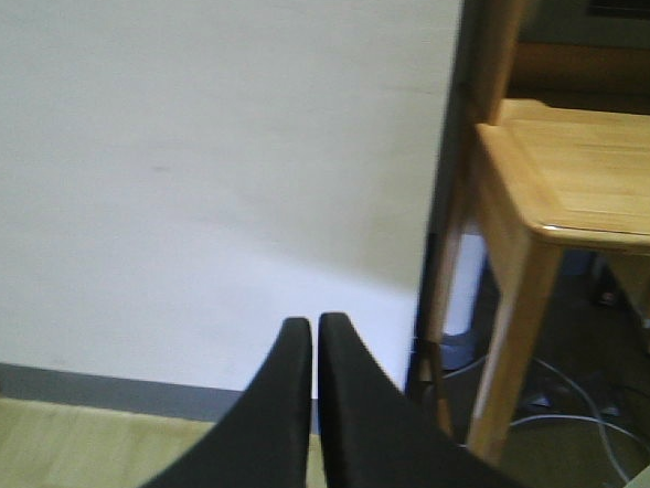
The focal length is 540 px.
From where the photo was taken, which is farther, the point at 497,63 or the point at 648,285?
the point at 497,63

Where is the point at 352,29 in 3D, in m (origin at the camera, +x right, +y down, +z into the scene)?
(0.039, -0.302, 0.755)

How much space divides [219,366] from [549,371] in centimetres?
85.8

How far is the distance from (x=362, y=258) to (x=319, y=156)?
0.209 m

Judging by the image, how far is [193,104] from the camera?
0.833 m

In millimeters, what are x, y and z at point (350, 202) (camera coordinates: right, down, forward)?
(43, -69, 906)

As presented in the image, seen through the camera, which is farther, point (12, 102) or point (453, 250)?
point (453, 250)

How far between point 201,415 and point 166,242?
453mm

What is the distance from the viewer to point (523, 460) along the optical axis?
122.9cm

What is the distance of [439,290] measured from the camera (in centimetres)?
120.2

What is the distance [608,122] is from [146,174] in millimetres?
748

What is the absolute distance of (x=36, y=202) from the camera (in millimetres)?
959

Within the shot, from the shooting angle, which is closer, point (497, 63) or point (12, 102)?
point (497, 63)

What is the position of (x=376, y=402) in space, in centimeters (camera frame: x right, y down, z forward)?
(0.8, 2.4, 8.4)

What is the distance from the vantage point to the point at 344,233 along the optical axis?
3.085 ft

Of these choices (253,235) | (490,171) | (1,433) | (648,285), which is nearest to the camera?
(648,285)

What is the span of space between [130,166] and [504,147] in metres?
0.592

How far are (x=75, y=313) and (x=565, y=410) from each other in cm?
113.4

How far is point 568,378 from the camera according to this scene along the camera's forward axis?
1.433 m

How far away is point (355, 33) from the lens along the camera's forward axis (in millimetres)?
758

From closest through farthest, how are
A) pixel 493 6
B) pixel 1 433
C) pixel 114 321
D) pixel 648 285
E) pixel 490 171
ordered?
pixel 648 285 < pixel 490 171 < pixel 493 6 < pixel 114 321 < pixel 1 433

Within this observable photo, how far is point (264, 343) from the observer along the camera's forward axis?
1.099m

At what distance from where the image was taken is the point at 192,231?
0.963m
